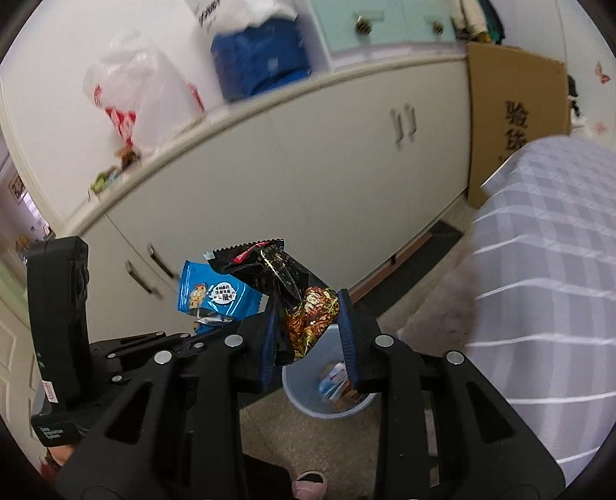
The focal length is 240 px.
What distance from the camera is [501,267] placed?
11.3 centimetres

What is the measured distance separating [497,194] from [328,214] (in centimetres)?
48.9

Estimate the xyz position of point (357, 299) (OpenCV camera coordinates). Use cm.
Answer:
(19.0, 25.1, 90.8)

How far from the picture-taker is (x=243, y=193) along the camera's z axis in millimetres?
479

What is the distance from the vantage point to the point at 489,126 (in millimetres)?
709

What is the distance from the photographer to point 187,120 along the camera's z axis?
0.47 metres

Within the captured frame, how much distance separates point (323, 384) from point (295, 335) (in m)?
0.70

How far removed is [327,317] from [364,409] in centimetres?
72.3

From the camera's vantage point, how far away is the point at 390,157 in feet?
2.13

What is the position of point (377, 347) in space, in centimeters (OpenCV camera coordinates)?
(2.4, 3.8, 7.3)

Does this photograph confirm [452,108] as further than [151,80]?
Yes

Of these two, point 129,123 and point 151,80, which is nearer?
point 151,80

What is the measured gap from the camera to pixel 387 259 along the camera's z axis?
932 millimetres

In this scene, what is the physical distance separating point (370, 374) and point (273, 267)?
0.07 metres

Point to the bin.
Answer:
(308,400)

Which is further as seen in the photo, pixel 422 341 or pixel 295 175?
pixel 295 175

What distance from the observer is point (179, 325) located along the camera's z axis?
54.3 cm

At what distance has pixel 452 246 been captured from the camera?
36.54 inches

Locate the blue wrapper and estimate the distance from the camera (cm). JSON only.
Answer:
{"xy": [216, 296], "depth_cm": 17.0}
